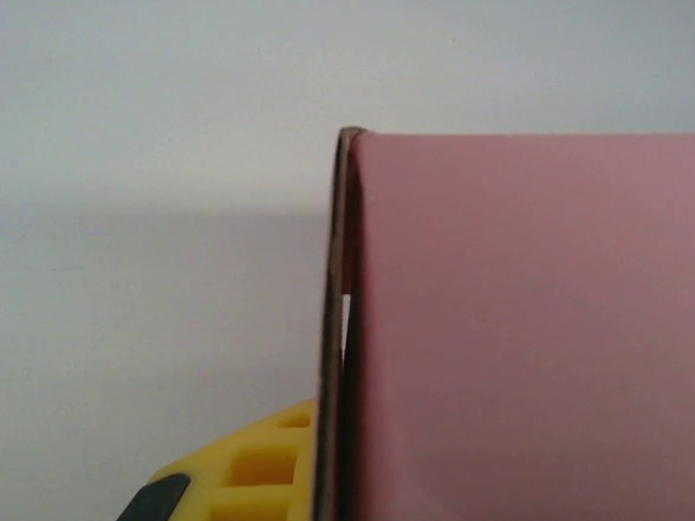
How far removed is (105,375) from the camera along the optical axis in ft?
0.598

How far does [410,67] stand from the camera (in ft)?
1.071

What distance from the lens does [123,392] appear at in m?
0.180

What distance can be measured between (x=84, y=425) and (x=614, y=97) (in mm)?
403

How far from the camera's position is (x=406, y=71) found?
32.3 cm

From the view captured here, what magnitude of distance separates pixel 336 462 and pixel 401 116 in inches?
10.30

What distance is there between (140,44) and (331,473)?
1.005ft

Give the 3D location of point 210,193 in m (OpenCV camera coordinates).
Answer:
(-0.070, -0.035, 0.238)

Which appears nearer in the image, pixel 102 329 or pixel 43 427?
pixel 43 427

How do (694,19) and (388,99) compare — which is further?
(694,19)

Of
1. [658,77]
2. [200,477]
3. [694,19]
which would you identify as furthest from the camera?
[694,19]

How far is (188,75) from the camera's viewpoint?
0.922ft

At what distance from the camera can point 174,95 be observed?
0.884 feet

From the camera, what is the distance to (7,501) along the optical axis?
15.5cm

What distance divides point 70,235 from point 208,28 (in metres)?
0.178

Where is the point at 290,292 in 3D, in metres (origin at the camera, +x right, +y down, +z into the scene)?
(-0.027, 0.015, 0.217)

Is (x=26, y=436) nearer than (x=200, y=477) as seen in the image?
No

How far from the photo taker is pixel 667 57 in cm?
40.6

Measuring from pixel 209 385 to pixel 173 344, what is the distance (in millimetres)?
24

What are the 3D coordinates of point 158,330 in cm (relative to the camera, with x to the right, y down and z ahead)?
(-8.0, 2.9, 19.6)

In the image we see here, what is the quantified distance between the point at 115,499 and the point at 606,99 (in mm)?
397

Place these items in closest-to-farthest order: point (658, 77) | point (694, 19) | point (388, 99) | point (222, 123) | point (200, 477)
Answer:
point (200, 477) → point (222, 123) → point (388, 99) → point (658, 77) → point (694, 19)

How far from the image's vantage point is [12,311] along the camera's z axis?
0.617 ft
